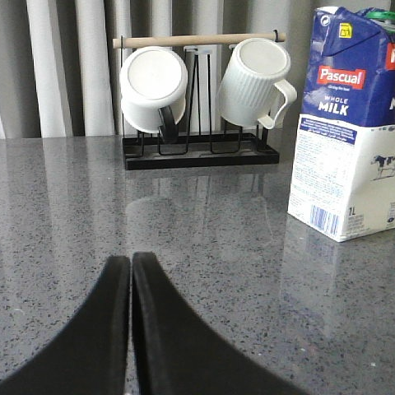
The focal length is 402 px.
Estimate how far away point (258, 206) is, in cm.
45.3
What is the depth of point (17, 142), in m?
0.740
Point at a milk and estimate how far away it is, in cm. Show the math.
Pixel: (351, 123)
Endpoints: (340, 241), (367, 16)
Size in pixels = √((367 − 340)² + (241 − 16)²) = 227 px
Actual size ≈ 19.3 cm
Depth = focal length × actual size / size in pixels = 402 × 19.3 / 227 = 34.2 cm
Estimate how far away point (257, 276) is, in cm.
32.8
